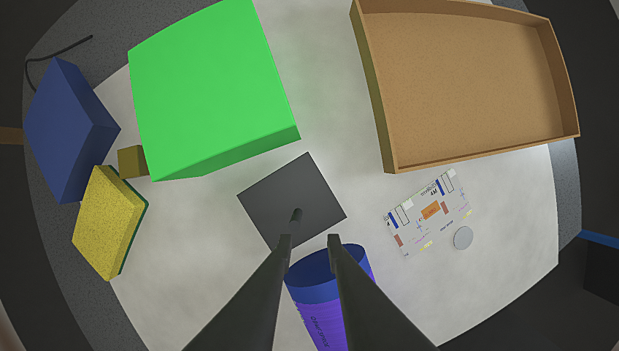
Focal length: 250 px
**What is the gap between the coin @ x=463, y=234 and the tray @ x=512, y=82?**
6.9 cm

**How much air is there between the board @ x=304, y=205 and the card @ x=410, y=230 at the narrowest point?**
3.7 cm

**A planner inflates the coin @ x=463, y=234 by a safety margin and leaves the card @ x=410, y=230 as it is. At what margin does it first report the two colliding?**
0.6 cm

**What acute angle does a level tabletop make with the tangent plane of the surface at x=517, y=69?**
0°

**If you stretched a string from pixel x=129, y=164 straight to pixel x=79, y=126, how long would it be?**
7.4 cm

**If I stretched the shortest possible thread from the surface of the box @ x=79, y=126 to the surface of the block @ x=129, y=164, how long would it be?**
2.7 cm

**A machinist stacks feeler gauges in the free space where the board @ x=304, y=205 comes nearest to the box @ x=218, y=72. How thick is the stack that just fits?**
1.3 cm

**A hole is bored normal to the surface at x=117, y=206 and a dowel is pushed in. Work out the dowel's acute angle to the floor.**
90°

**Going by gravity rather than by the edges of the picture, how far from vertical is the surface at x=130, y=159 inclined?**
90°

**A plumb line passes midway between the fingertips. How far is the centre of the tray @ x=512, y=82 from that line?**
23.5 cm

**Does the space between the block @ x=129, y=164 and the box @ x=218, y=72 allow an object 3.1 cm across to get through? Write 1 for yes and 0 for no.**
1

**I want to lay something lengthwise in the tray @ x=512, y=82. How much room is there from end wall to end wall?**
27.7 cm

